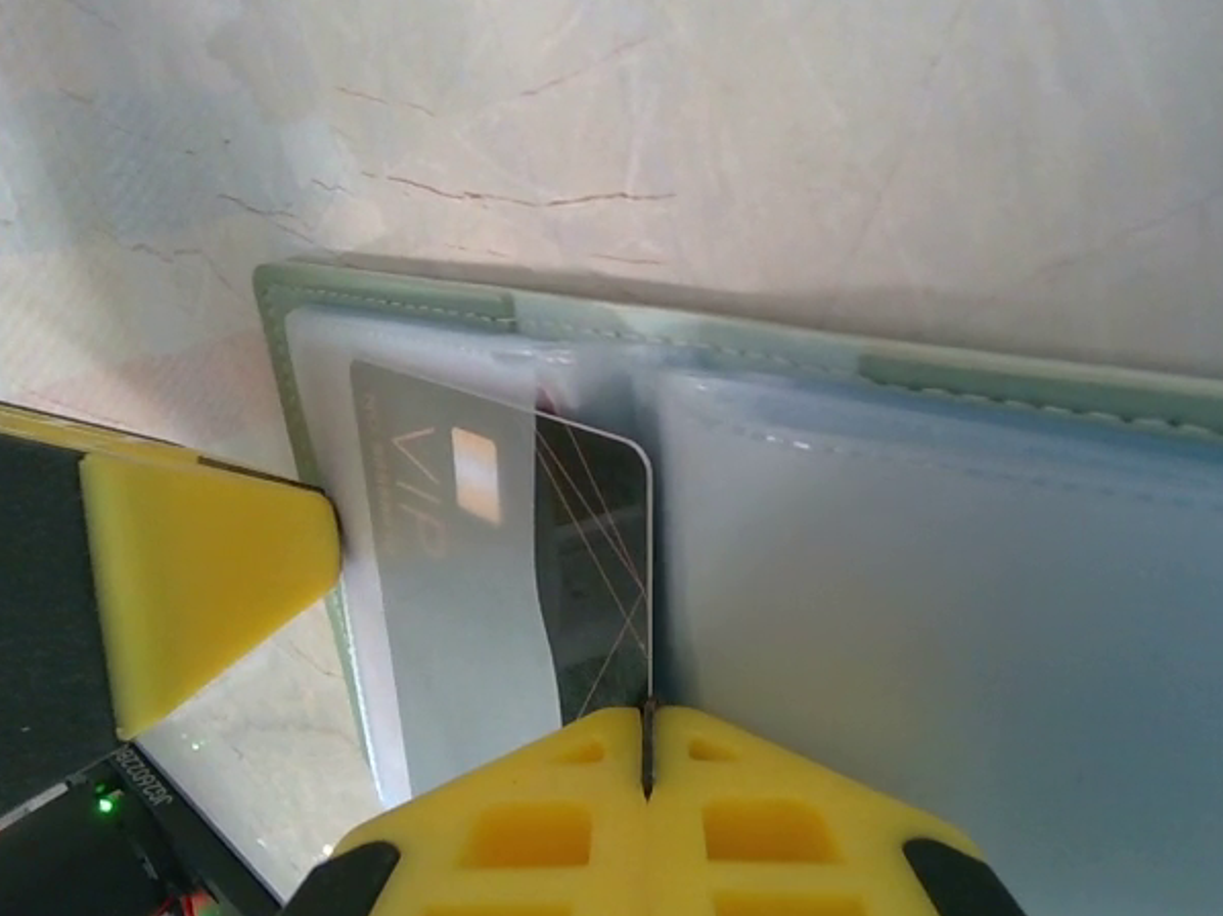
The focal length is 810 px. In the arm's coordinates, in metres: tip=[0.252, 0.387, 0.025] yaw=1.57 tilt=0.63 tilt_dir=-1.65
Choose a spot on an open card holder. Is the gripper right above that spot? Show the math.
Open card holder: at (974, 573)
Where the gripper would land: (710, 688)
Error right in the image ≈ 0.030 m
Error up in the image ≈ 0.032 m
Image right, in the arm's axes = (cos(yaw), sin(yaw)) = (cos(1.57), sin(1.57)) = (0.001, 1.000)
Image up, in the arm's axes = (-sin(yaw), cos(yaw)) = (-1.000, 0.001)
Move = error right × image right + error up × image up = 0.030 × (0.001, 1.000) + 0.032 × (-1.000, 0.001) = (-0.032, 0.030) m
Target = tip + move = (0.252, 0.387) + (-0.032, 0.030) = (0.220, 0.417) m
Distance to move = √((-0.032)² + 0.030²) = 0.044 m
Lined up (within 0.02 m)? 0.044 ≥ 0.02, so no
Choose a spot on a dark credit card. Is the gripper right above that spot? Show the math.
Dark credit card: at (594, 551)
Where the gripper would land: (710, 688)
Error right in the image ≈ -0.010 m
Error up in the image ≈ 0.022 m
Image right, in the arm's axes = (cos(yaw), sin(yaw)) = (cos(1.57), sin(1.57)) = (0.001, 1.000)
Image up, in the arm's axes = (-sin(yaw), cos(yaw)) = (-1.000, 0.001)
Move = error right × image right + error up × image up = -0.010 × (0.001, 1.000) + 0.022 × (-1.000, 0.001) = (-0.022, -0.010) m
Target = tip + move = (0.252, 0.387) + (-0.022, -0.010) = (0.230, 0.377) m
Distance to move = √((-0.022)² + (-0.010)²) = 0.024 m
Lined up (within 0.02 m)? 0.024 ≥ 0.02, so no
